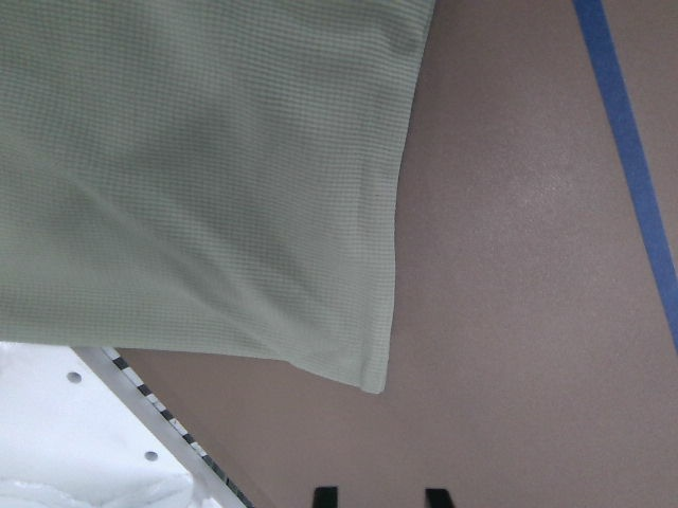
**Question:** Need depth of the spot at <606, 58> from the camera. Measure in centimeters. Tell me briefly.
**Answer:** Measured from the camera, the spot at <606, 58> is 19.6 cm away.

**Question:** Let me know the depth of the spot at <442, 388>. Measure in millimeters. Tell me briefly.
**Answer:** The spot at <442, 388> appears at a camera distance of 262 mm.

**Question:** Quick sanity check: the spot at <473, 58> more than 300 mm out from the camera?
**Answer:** no

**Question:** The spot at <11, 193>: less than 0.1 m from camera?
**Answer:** no

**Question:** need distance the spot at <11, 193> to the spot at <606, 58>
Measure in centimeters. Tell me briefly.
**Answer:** Measured point to point, the spot at <11, 193> and the spot at <606, 58> are 24.8 cm apart.

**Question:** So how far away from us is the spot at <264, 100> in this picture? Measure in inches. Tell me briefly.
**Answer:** The spot at <264, 100> lies at roughly 7.6 in from the camera.

